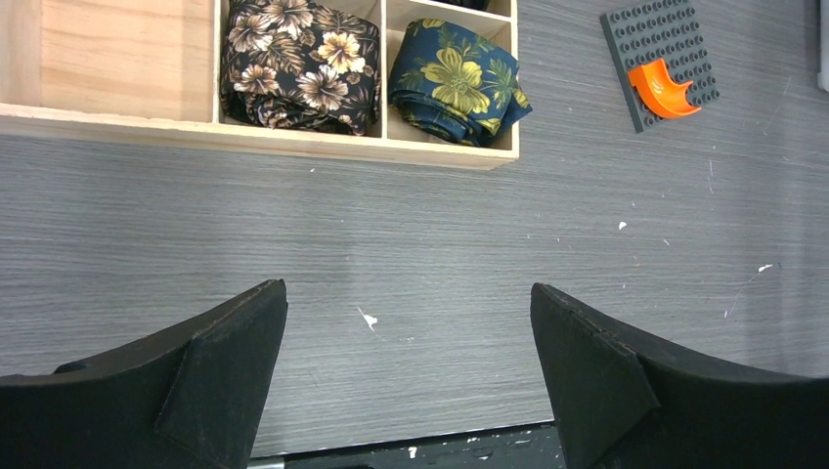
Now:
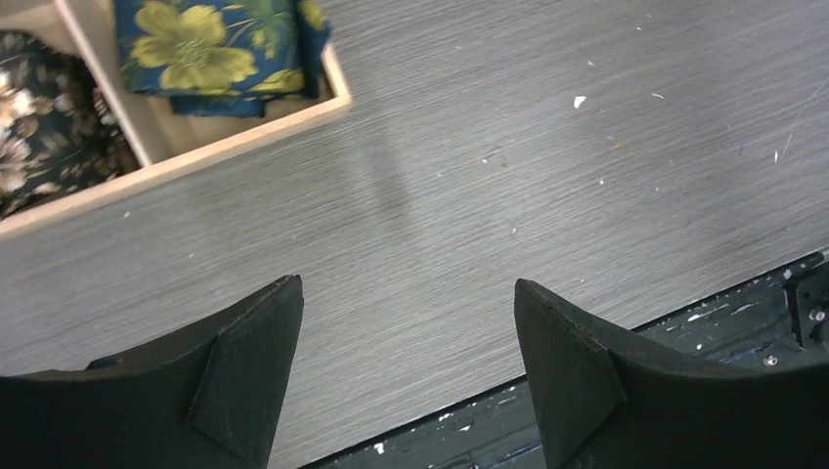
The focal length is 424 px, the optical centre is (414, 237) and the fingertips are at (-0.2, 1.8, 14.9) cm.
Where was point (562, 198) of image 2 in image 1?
[598, 287]
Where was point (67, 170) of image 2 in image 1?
[360, 114]
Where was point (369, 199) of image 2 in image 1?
[480, 234]
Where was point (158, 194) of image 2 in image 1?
[343, 166]
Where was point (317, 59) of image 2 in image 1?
[511, 123]
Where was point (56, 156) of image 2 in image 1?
[360, 103]
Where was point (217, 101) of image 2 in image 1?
[447, 119]
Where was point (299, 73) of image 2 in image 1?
[499, 126]
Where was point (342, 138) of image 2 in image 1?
[477, 184]
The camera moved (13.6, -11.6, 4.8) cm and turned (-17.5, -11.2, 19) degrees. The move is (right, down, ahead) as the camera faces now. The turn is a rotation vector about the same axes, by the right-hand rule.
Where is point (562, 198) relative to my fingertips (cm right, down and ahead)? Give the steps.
Match in image 1: (598, 287)
Lens distortion: small
Without the rotation = (598, 287) rotated by (17.5, 11.2, -19) degrees = (700, 68)
Parallax in x = 700 - 562 = 138 px
Pixels from centre = 700 - 414 = 286 px
Depth = (focal length × move right - pixels from centre × move ahead) / parallax = (424 × 13.6 - 286 × 4.8) / 138 = (5766.4 - 1372.8) / 138 = 4393.6 / 138 = 31.8 cm
Right of the camera = (x - centre x) × depth / focal length = (562 - 414) × 31.8 / 424 = 11.1 cm
Down from the camera = (y - centre y) × depth / focal length = (198 - 237) × 31.8 / 424 = -2.9 cm
Offset = (right, down, depth) - fingertips = (11.1, -2.9, 31.8) - (-0.2, 1.8, 14.9) = (11.3, -4.7, 16.9) cm
Between the fingers? no
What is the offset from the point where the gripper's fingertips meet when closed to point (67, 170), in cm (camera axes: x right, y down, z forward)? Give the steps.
Match in image 1: (360, 114)
Lens distortion: small
Without the rotation = (360, 114) rotated by (17.5, 11.2, -19) degrees = (375, -25)
Parallax in x = 375 - 67 = 308 px
Pixels from centre = 375 - 414 = -39 px
Depth = (focal length × move right - pixels from centre × move ahead) / parallax = (424 × 13.6 - (-39) × 4.8) / 308 = (5766.4 - (-187.2)) / 308 = 5953.6 / 308 = 19.3 cm
Right of the camera ≈ -16.0 cm
Down from the camera ≈ -3.1 cm
Offset = (right, down, depth) - fingertips = (-16.0, -3.1, 19.3) - (-0.2, 1.8, 14.9) = (-15.8, -4.9, 4.4) cm
Between the fingers? no
